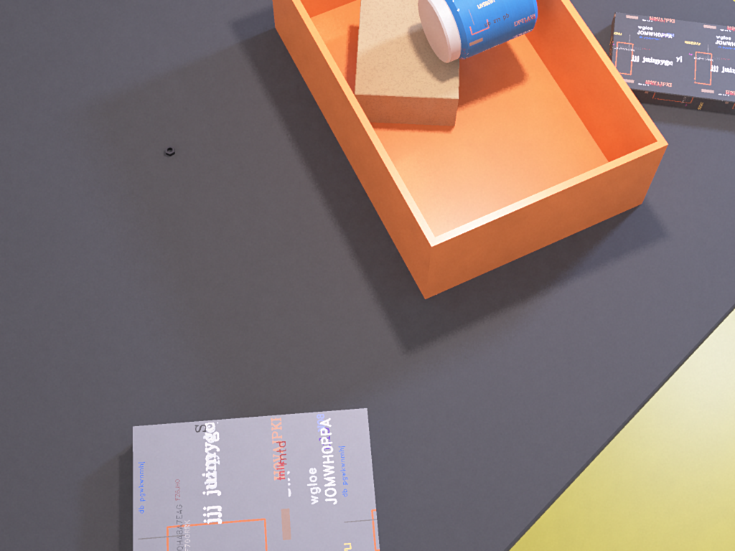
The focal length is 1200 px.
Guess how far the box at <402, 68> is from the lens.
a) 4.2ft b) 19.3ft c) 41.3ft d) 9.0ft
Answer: a
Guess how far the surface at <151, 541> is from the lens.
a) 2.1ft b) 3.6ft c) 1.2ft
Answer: b
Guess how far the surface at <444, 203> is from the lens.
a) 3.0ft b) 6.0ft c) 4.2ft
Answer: c
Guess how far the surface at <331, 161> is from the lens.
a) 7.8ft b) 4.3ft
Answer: b
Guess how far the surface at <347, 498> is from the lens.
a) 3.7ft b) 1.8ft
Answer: a
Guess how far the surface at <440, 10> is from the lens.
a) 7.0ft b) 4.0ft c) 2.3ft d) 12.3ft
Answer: b
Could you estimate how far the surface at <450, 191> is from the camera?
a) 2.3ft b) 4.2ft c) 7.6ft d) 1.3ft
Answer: b
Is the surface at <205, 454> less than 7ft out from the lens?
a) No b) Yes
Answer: b
